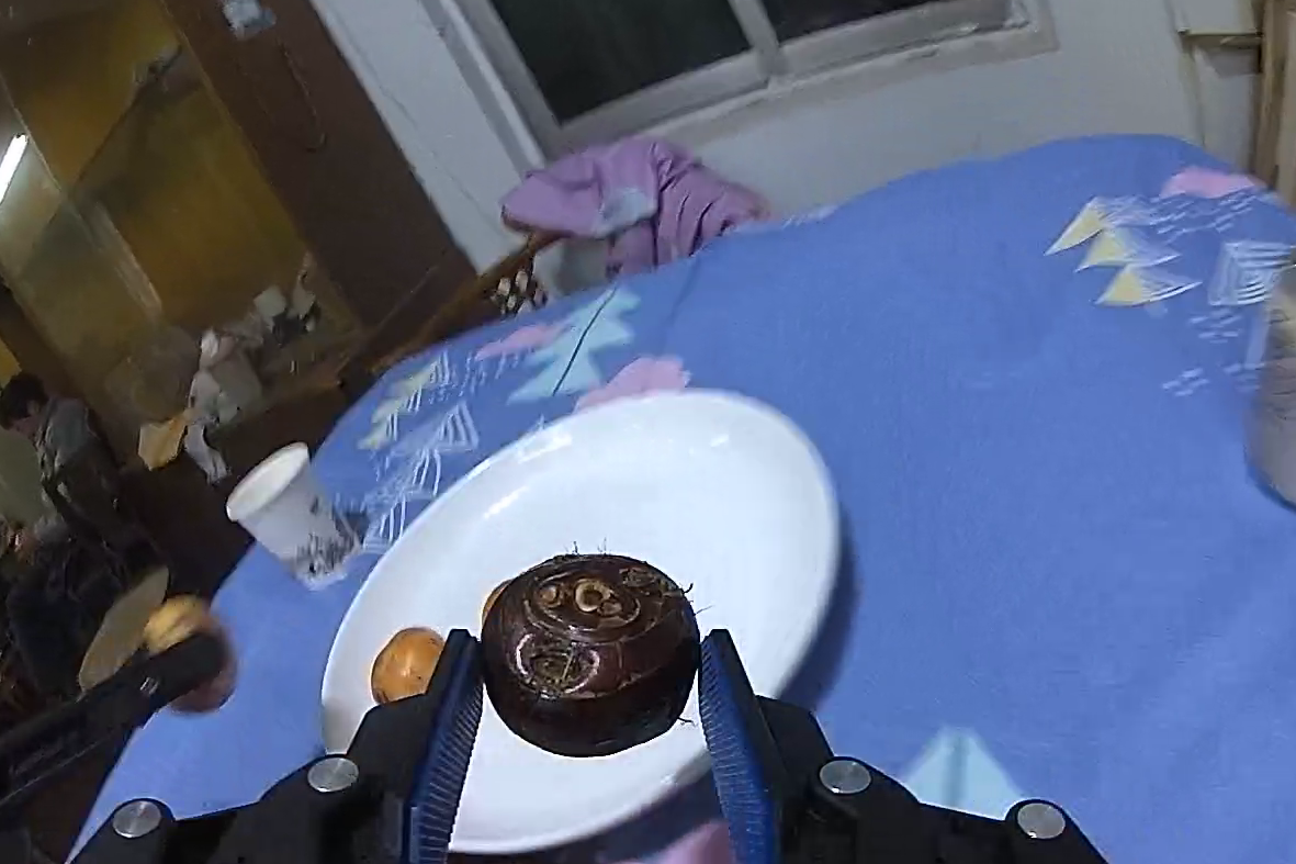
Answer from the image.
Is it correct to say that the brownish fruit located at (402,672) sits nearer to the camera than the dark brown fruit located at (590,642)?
no
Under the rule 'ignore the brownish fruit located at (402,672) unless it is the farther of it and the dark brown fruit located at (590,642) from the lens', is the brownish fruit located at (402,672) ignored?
no
